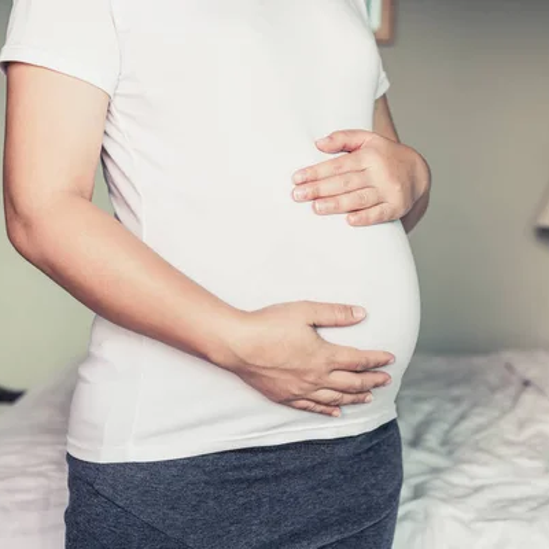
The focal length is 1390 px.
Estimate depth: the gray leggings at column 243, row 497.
122.4 cm.

